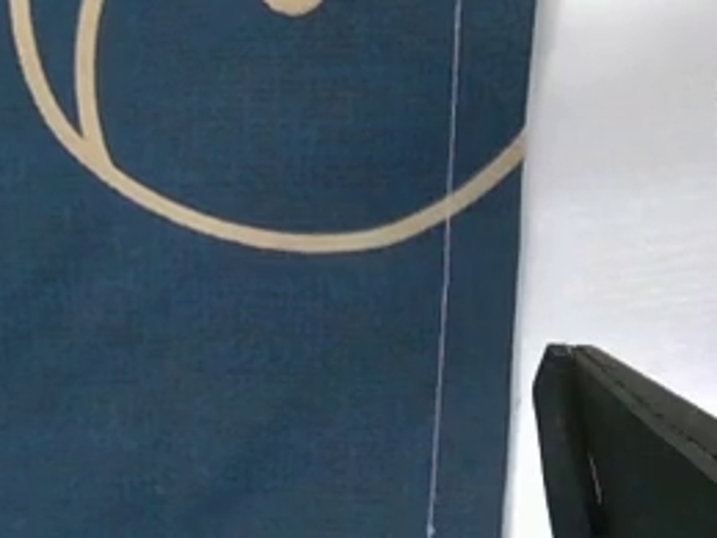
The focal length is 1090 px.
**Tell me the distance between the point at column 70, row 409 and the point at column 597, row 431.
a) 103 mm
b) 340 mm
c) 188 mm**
c)

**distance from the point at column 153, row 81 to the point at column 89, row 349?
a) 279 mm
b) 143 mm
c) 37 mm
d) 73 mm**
d)

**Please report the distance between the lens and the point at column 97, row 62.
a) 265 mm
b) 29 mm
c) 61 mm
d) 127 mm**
a)

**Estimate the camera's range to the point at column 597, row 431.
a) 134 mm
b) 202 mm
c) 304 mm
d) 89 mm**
a)

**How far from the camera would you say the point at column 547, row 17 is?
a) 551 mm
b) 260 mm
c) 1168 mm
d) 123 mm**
b)

